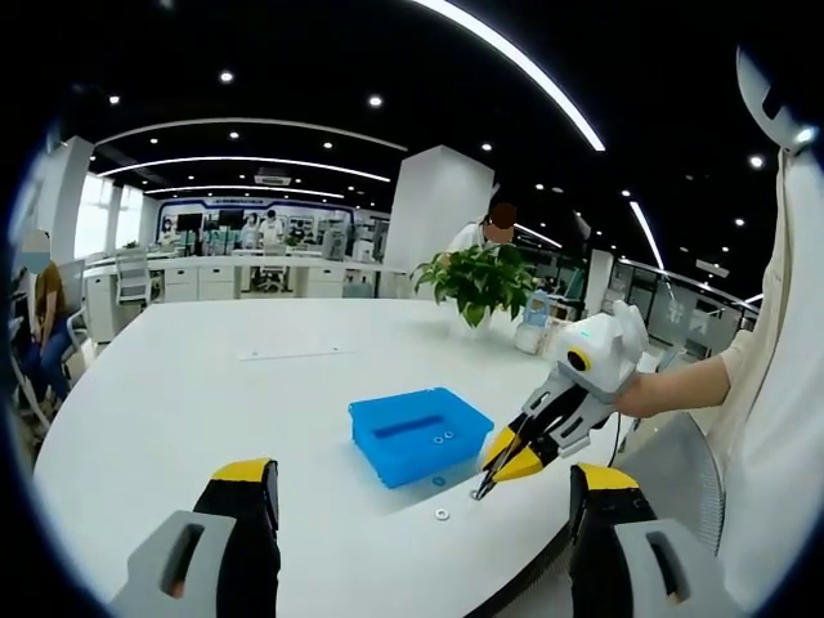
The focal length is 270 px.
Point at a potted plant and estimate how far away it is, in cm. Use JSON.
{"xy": [487, 280], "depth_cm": 77.3}
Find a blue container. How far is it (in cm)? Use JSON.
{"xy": [416, 434], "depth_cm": 38.1}
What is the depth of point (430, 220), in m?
2.94
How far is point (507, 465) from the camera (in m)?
0.22
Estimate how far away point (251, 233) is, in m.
3.94
